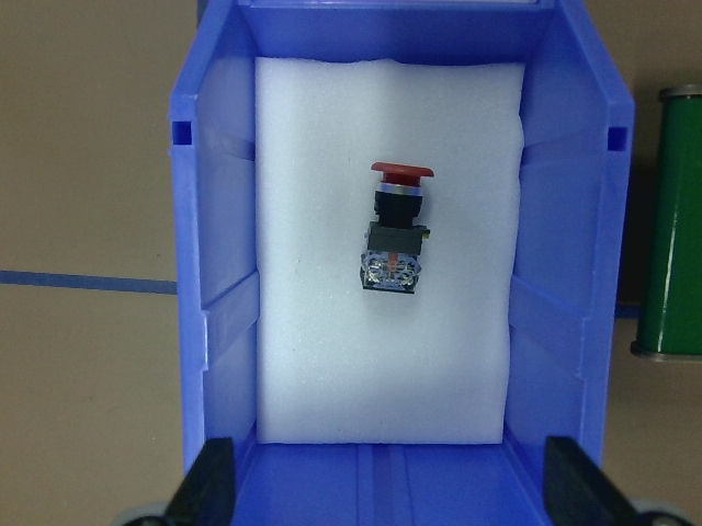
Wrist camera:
In this image, the depth of the surface at 106,387 is roughly 38.2 cm.
Measured from the camera, the surface at 257,71 is 32.1 cm away.
From where the picture was taken, the surface at 566,36 is about 25.8 cm away.
The surface at 678,413 appears at a camera distance of 38.4 cm.
